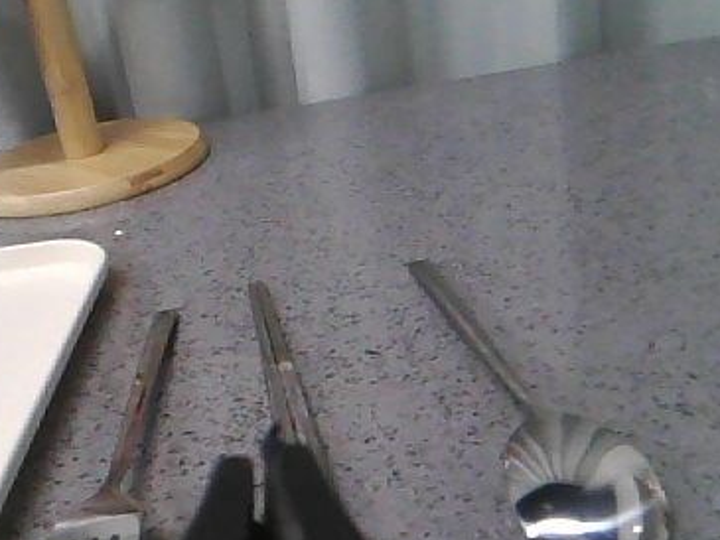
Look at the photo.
Question: Estimate, in the real 3D scene, the distance from the point at [515, 432] to the point at [484, 511]. I need it in mm. Roughly is fine. Digits only.
Answer: 34

Question: Estimate, in the real 3D scene, the distance from the point at [296, 349] to the point at [399, 288]. I need it in mm. Roughly is fine. Digits only.
Answer: 55

Question: Estimate, in the real 3D scene, the distance from the point at [223, 326] to the point at [440, 184]. I need it in mm. Roughly is fine. Digits only.
Answer: 157

